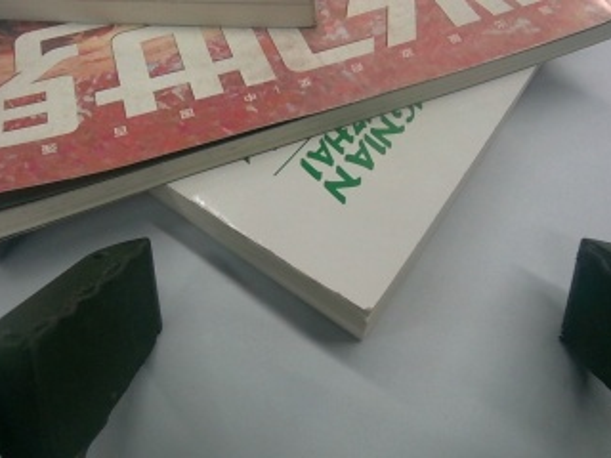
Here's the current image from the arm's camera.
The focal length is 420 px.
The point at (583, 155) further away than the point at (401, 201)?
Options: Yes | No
Yes
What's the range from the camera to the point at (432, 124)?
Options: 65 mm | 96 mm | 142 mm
96 mm
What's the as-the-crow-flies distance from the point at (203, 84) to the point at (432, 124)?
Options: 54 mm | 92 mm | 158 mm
54 mm
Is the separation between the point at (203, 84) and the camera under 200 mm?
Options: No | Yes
Yes
